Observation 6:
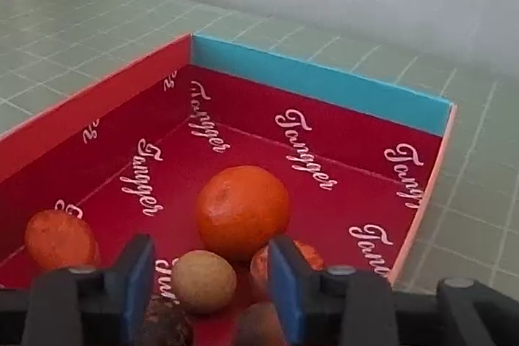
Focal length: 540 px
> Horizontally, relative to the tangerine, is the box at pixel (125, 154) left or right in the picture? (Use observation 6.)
left
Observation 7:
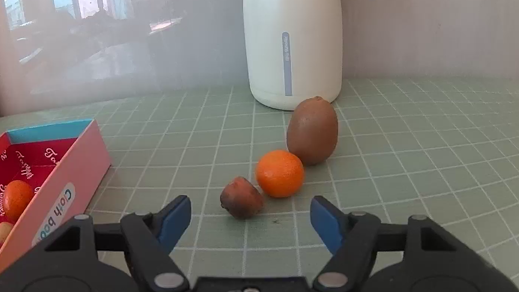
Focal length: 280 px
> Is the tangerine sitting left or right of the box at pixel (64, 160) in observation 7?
right
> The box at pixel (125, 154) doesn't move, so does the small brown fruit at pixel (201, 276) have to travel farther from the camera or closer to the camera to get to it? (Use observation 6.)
farther
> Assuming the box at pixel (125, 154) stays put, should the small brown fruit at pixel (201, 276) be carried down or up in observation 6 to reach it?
up
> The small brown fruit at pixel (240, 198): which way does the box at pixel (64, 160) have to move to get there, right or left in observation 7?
right
